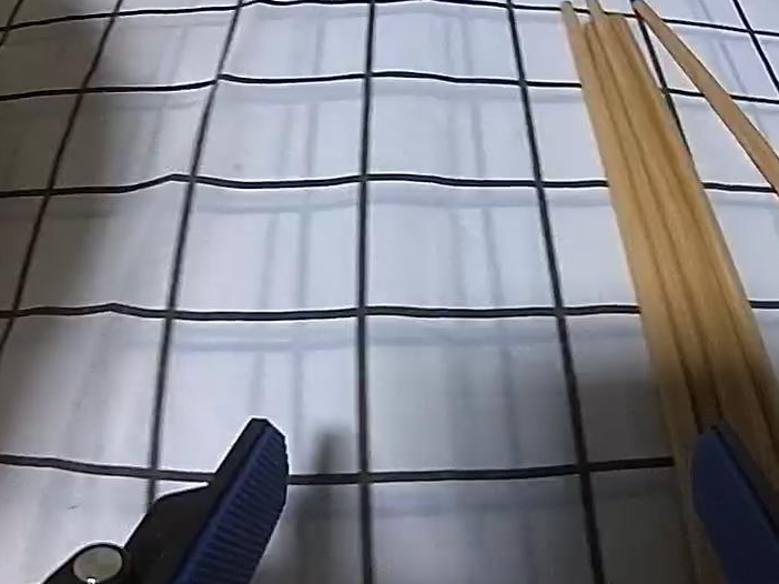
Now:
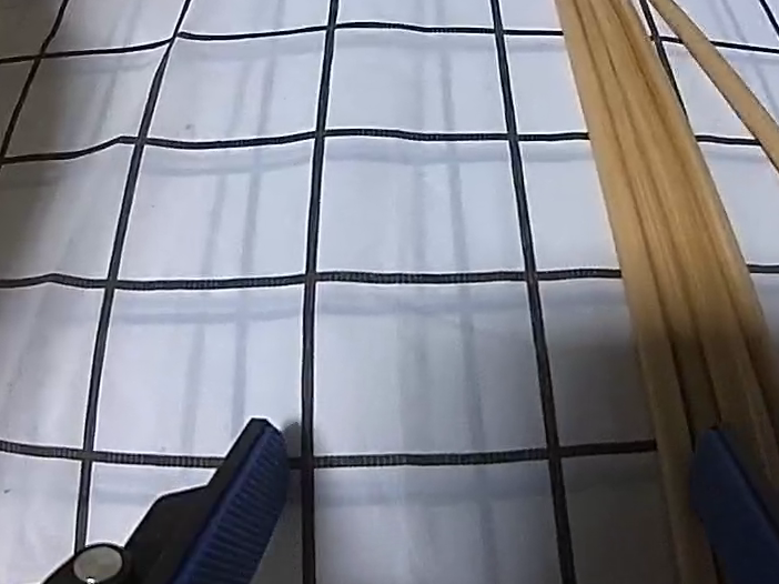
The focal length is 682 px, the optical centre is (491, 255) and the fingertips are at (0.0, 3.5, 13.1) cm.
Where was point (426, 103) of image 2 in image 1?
[460, 151]
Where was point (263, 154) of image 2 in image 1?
[312, 196]
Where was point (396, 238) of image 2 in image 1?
[438, 276]
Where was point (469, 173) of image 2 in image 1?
[501, 217]
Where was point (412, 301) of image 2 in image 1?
[454, 334]
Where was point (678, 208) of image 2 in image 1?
[688, 249]
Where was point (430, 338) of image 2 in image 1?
[471, 367]
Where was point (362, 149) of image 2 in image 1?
[403, 193]
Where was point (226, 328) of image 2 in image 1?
[284, 356]
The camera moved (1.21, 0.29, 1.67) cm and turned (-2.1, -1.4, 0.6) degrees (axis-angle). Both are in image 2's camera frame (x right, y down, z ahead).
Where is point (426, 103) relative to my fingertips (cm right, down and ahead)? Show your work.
In image 1: (460, 151)
Lens distortion: small
With the camera's turn undone = (460, 151) rotated by (2.1, 1.4, -0.6) degrees = (475, 126)
Disparity in x = 475 - 426 = 49 px
Pixels from centre = 475 - 491 = -16 px
Depth = (focal length × move right - pixels from centre × move ahead) / disparity = (682 × 1.21 - (-16) × 1.67) / 49 = (825.22 - (-26.72)) / 49 = 851.94 / 49 = 17.4 cm
Right of the camera = (x - centre x) × depth / focal length = (426 - 491) × 17.4 / 682 = -1.7 cm
Down from the camera = (y - centre y) × depth / focal length = (103 - 255) × 17.4 / 682 = -3.9 cm
Offset = (right, down, depth) - fingertips = (-1.7, -3.9, 17.4) - (0.0, 3.5, 13.1) = (-1.7, -7.4, 4.3) cm
Would the fingertips close on that exact spot? no
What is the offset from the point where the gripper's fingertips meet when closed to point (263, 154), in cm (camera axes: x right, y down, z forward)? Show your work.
In image 1: (312, 196)
Lens distortion: too large to triangulate
Depth by eye ≈ 15.7 cm
Right of the camera ≈ -5.5 cm
Down from the camera ≈ -2.4 cm
Offset = (right, down, depth) - fingertips = (-5.5, -2.4, 15.7) - (0.0, 3.5, 13.1) = (-5.5, -5.9, 2.6) cm
Would the fingertips close on that exact spot? no
